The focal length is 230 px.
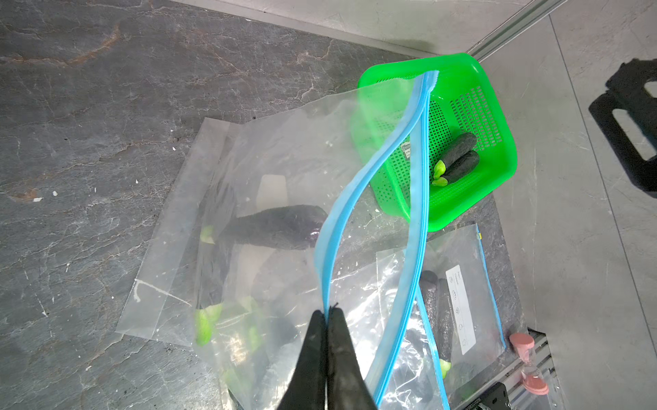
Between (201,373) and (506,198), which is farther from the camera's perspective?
(506,198)

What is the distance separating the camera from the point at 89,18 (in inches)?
11.62

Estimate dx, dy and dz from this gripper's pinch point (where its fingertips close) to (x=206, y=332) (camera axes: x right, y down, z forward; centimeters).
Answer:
(-15.1, 10.9, 19.0)

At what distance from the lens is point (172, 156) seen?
0.307m

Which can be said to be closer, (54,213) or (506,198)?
(54,213)

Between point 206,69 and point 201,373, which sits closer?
point 201,373

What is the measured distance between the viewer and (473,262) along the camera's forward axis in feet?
1.709

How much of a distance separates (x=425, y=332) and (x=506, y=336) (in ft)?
1.009

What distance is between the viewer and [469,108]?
1.782 ft

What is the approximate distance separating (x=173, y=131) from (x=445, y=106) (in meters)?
0.581

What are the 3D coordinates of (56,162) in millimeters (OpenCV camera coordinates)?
(-305, -35, 258)

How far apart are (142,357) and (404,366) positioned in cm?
36.0

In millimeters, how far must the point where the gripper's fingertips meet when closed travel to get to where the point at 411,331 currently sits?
351

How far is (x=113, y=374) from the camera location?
24.7 centimetres

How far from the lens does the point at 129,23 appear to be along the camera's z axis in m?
0.314

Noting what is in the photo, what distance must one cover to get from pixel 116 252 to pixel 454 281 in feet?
1.733

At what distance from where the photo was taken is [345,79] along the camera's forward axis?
461mm

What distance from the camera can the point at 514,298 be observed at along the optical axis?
574mm

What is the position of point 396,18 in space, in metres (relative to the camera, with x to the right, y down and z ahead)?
(0.150, -0.359, 0.496)

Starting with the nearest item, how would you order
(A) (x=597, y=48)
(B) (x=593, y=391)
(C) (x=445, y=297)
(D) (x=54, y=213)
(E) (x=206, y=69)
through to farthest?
(D) (x=54, y=213) < (E) (x=206, y=69) < (C) (x=445, y=297) < (A) (x=597, y=48) < (B) (x=593, y=391)

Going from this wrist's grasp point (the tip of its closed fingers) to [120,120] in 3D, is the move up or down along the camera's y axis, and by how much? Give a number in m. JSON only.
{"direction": "up", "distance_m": 0.140}

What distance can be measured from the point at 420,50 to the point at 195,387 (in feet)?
2.542

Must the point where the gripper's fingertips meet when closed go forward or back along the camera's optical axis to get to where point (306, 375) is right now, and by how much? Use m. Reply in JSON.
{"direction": "back", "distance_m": 0.032}

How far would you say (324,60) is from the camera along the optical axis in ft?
1.462

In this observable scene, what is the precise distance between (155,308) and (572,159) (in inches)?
32.92

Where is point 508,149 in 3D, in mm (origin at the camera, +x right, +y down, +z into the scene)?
(397, -95, 504)

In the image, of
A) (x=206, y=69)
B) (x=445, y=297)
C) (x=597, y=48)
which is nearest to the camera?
(x=206, y=69)
